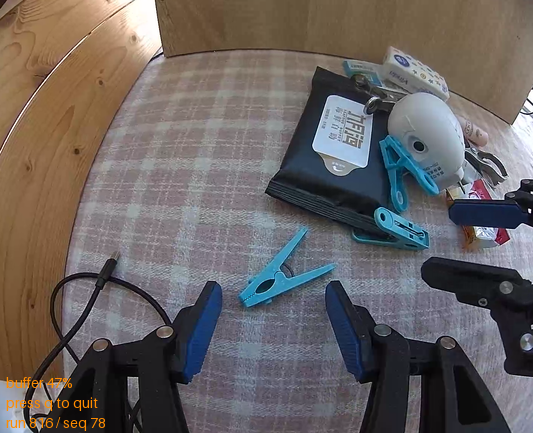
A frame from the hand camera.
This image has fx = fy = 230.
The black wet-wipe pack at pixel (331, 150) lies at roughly 16 cm from the camera.
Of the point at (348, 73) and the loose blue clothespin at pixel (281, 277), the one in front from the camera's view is the loose blue clothespin at pixel (281, 277).
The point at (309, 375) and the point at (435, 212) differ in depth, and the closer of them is the point at (309, 375).
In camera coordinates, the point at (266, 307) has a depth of 13 cm.
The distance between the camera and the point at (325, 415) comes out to 10 cm.
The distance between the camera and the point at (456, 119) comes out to 12 cm.
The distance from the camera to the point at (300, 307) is 13 cm.
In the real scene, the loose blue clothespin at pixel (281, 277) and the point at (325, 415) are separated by 10 cm, point to point.
